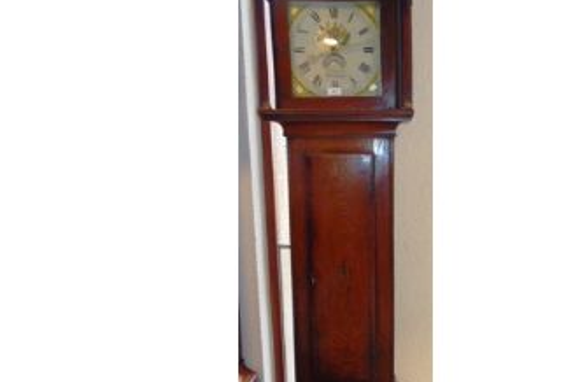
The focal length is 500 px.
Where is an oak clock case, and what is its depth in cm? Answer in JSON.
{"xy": [339, 226], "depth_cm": 166.9}
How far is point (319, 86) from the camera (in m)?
1.62
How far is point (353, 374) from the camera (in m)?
1.74
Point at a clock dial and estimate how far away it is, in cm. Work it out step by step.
Location: (335, 48)
Endpoints: (318, 2), (353, 95)
Apparent size = √((353 - 318)² + (95 - 2)²) = 99 px
True size ≈ 31.6 cm
Distance = focal length · true size / apparent size = 500 · 31.6 / 99 = 159.6 cm
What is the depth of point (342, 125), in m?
1.62
